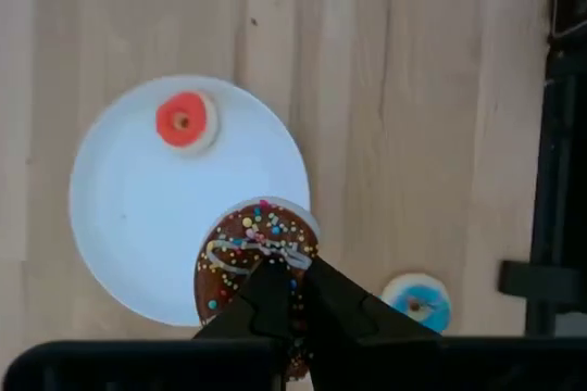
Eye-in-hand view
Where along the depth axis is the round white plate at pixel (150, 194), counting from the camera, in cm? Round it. The camera is 30 cm from the round white plate at pixel (150, 194).
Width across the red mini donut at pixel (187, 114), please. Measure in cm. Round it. Best guess: 5 cm.
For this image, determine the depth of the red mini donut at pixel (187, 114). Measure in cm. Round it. Estimated at 27 cm.
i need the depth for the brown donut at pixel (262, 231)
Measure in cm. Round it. It's 10 cm away.
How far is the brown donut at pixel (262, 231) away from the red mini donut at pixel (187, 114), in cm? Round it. I get 20 cm.
